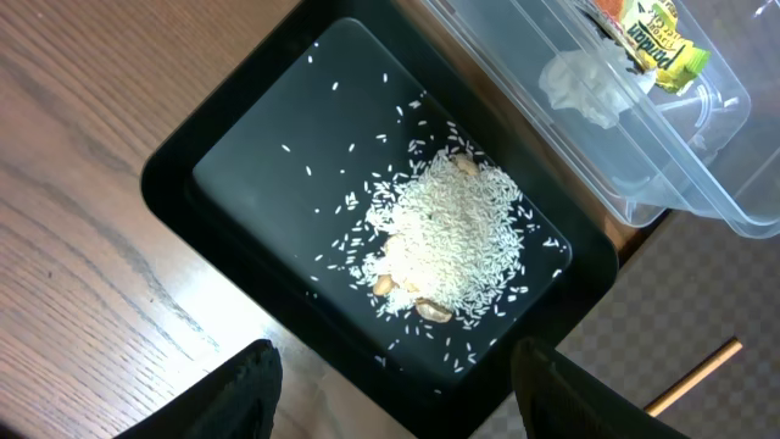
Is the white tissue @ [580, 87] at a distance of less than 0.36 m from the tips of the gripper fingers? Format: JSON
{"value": true}
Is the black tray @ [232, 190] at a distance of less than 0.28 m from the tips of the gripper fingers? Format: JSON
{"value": true}
